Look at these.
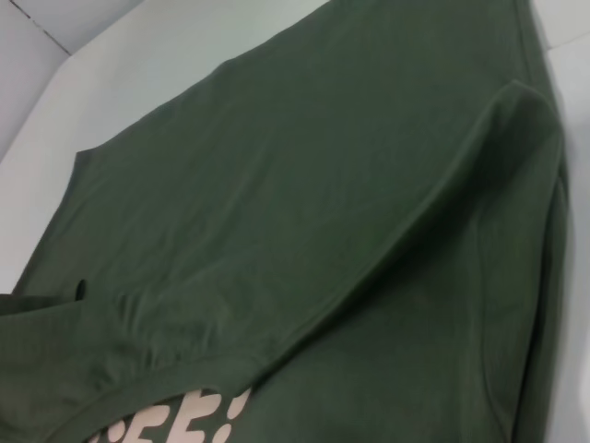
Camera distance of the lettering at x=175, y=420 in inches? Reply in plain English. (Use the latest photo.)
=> Estimated at 12.3 inches.
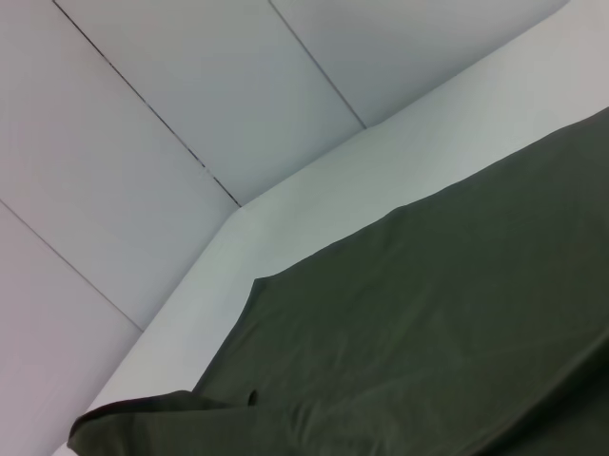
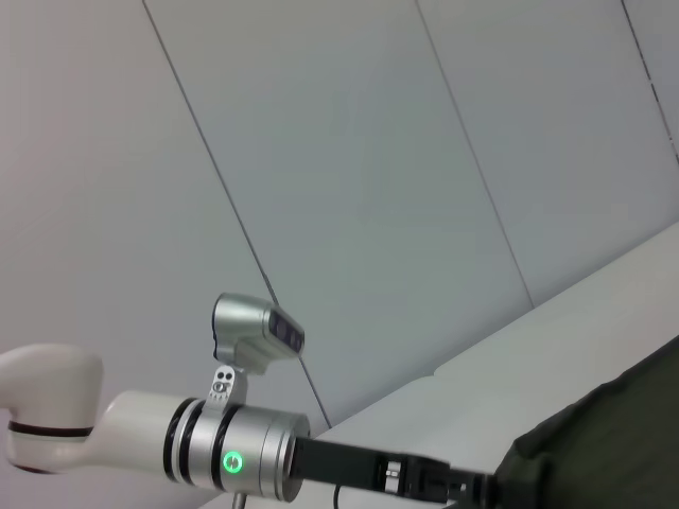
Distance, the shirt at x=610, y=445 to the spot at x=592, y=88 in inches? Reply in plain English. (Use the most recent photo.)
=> I'd say 28.2 inches.
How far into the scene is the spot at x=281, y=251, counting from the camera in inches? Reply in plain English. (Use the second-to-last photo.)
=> Roughly 33.1 inches from the viewpoint.
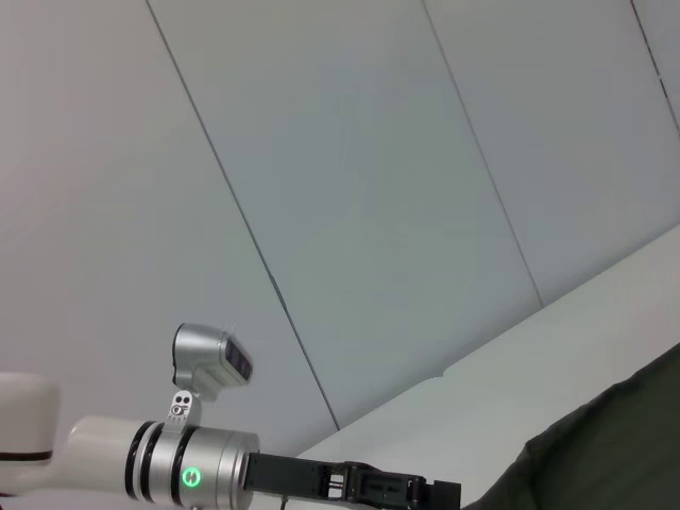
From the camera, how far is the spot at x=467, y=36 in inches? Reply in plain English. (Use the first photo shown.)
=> Somewhere near 14.2 inches.
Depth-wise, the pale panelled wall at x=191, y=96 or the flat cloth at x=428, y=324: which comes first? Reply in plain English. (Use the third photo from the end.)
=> Closer: the flat cloth
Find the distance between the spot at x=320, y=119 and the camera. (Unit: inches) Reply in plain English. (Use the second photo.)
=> That's 42.0 inches.
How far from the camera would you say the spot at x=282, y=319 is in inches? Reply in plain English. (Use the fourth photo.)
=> It's 34.4 inches away.
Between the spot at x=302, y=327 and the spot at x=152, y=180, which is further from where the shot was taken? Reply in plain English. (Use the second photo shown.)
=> The spot at x=152, y=180, it's more distant.
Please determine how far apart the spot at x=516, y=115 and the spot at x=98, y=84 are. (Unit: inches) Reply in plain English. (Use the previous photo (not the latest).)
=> It's about 24.3 inches.
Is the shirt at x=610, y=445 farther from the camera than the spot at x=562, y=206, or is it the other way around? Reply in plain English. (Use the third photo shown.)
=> The spot at x=562, y=206 is the farther one.
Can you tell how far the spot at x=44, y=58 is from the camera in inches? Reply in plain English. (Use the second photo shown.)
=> The spot at x=44, y=58 sits about 41.9 inches away.
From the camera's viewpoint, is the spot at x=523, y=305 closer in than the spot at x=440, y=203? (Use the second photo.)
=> Yep
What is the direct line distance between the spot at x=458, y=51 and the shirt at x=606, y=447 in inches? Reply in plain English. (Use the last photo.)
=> Around 25.2 inches, point to point.
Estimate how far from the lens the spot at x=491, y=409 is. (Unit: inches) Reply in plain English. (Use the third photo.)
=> The camera is 28.2 inches from the spot at x=491, y=409.
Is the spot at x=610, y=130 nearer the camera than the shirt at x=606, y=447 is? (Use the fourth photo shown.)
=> Nope
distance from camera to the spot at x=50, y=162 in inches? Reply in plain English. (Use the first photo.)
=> The depth is 30.2 inches.
